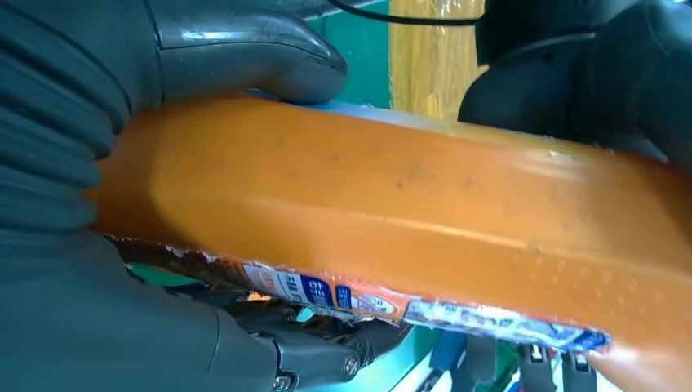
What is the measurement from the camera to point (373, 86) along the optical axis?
0.366 m
